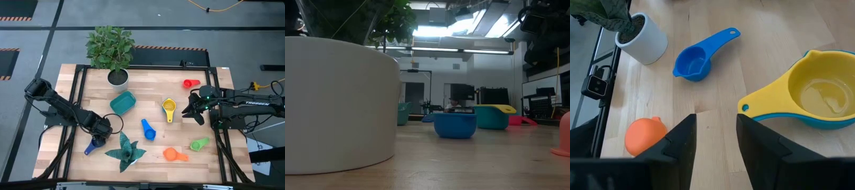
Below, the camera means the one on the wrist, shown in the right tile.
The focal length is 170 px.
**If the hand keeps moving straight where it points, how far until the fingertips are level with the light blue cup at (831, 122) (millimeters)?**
Looks like 51 mm.

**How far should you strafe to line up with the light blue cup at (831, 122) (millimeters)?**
Something like 114 mm to the right.

